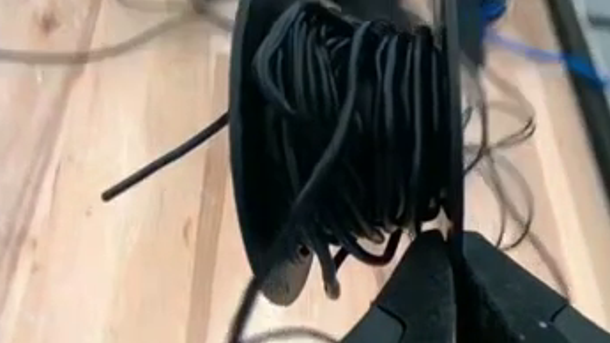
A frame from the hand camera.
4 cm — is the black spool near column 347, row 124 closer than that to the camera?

nope

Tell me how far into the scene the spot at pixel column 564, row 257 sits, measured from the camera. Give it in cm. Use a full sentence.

The estimated depth of the spot at pixel column 564, row 257 from the camera is 40.0 cm.

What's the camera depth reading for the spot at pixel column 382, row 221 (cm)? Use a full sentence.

Relative to the camera, the spot at pixel column 382, row 221 sits at a depth of 10.3 cm.

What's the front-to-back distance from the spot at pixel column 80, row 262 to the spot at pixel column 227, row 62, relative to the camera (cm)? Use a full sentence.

Behind the spot at pixel column 80, row 262, at a greater camera distance, sits the spot at pixel column 227, row 62, by 9.4 cm.

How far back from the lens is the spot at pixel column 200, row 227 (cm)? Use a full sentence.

The spot at pixel column 200, row 227 lies at roughly 37.8 cm from the camera.

